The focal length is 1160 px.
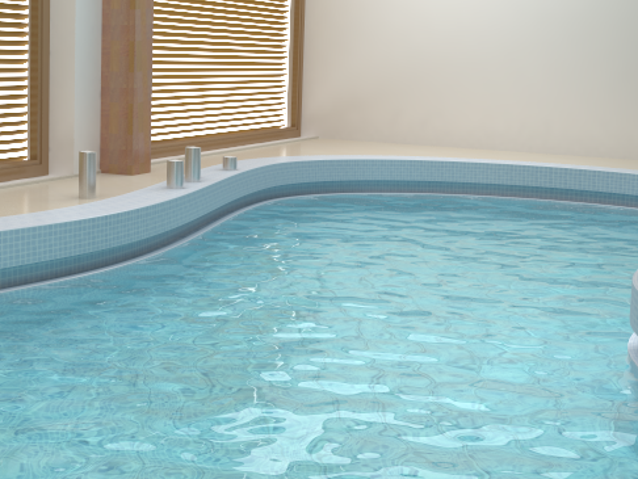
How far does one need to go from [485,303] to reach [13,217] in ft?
8.81

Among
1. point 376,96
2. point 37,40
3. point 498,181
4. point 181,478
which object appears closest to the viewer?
point 181,478

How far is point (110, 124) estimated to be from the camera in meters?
9.70

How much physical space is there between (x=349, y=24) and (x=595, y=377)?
9632mm

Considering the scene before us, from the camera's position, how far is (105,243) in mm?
7029

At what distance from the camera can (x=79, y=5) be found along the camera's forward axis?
9.28 meters

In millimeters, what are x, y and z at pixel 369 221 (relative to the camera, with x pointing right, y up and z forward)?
(408, 148, 9381)

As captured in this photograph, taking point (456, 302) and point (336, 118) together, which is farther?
point (336, 118)

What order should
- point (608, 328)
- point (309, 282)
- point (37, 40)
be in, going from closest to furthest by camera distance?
1. point (608, 328)
2. point (309, 282)
3. point (37, 40)

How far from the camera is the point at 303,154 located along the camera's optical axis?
1218 cm

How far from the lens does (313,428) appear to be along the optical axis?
14.0 feet

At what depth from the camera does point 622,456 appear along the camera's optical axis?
4.01 metres

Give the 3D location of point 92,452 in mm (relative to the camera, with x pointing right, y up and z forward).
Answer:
(-741, -701, 4001)

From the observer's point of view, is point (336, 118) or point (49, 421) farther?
point (336, 118)

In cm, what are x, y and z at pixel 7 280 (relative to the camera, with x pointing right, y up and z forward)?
(-167, -21, 654)

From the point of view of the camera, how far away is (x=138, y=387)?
4.73m

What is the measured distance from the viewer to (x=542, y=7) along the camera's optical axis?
13.2 meters

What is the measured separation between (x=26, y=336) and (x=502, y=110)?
29.4 ft

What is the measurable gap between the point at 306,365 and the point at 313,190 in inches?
234

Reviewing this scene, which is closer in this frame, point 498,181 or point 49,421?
point 49,421

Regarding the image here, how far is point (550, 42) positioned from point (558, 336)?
813cm

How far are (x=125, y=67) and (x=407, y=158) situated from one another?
302 cm

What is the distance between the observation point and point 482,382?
192 inches
